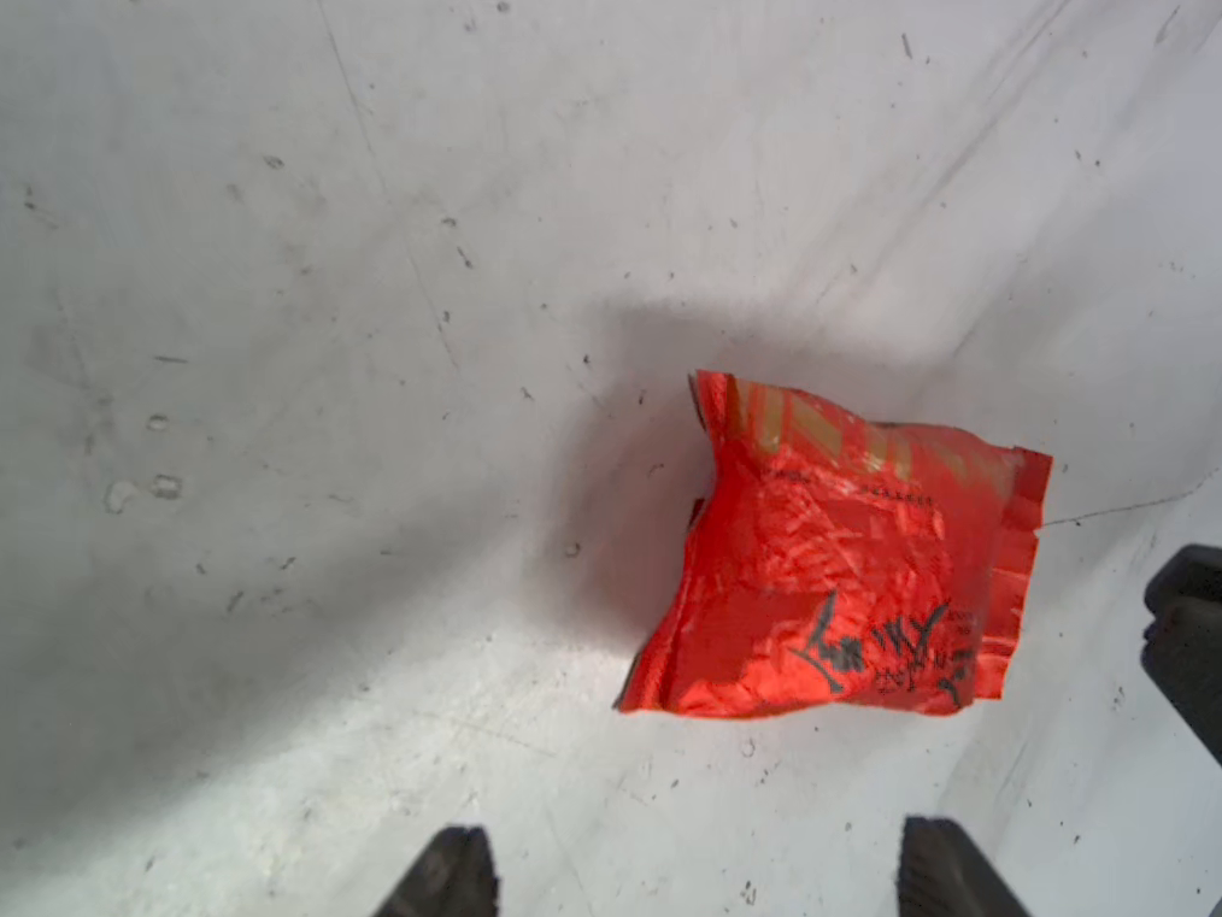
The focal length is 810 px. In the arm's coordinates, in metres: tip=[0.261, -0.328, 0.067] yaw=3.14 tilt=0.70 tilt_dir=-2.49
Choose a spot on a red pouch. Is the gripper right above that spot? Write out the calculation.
Red pouch: at (864, 530)
Where the gripper would land: (509, 699)
Error right in the picture ≈ 0.052 m
Error up in the picture ≈ 0.026 m
Picture right, in the arm's axes = (cos(yaw), sin(yaw)) = (cos(3.14), sin(3.14)) = (-1.000, 0.002)
Picture up, in the arm's axes = (-sin(yaw), cos(yaw)) = (-0.002, -1.000)
Move = error right * picture right + error up * picture up = 0.052 * (-1.000, 0.002) + 0.026 * (-0.002, -1.000) = (-0.052, -0.026) m
New position = tip + move = (0.261, -0.328) + (-0.052, -0.026) = (0.209, -0.354) m
Length of the move = sqrt((-0.052)^2 + (-0.026)^2) = 0.058 m
Lined up (within 0.02 m)? 0.058 >= 0.02, so no
